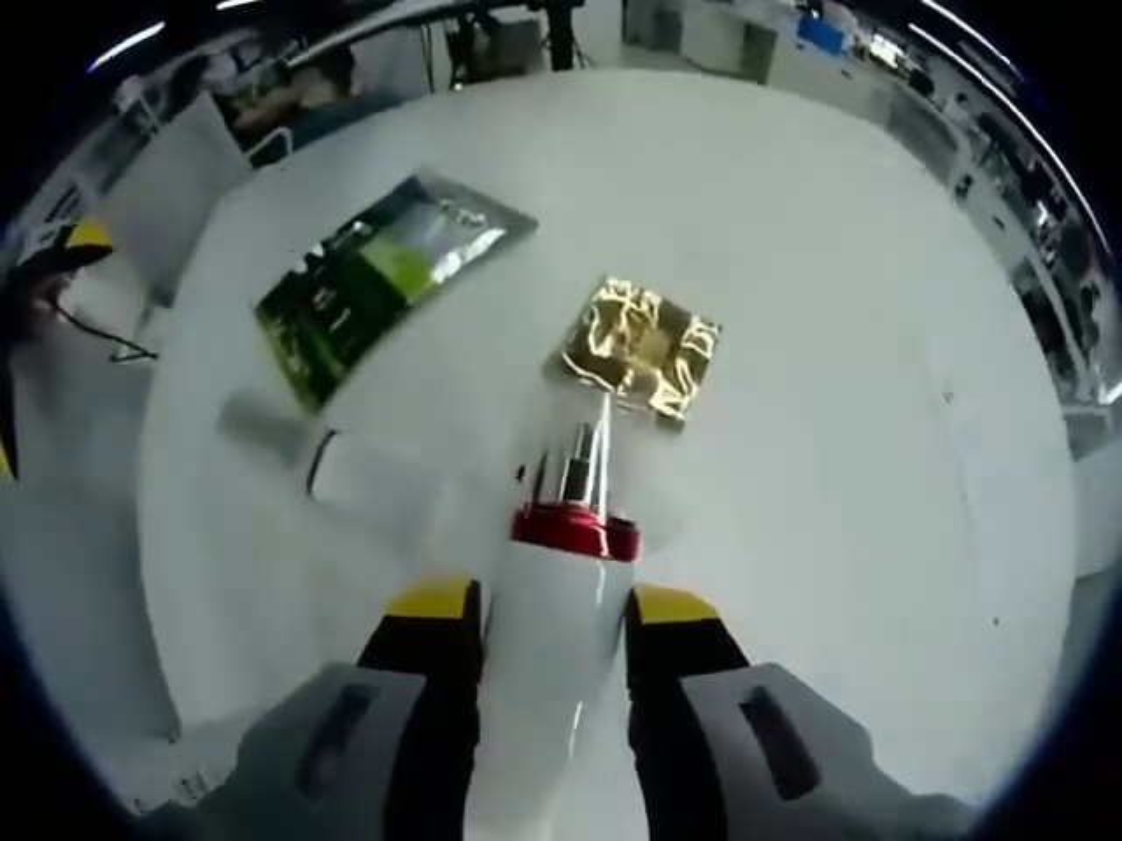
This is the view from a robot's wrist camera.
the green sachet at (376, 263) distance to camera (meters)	0.184
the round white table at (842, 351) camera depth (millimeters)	160
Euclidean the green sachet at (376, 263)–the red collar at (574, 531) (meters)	0.185
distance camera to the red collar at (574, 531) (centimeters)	9.5
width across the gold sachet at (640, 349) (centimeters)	6.1
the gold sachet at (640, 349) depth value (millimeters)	161
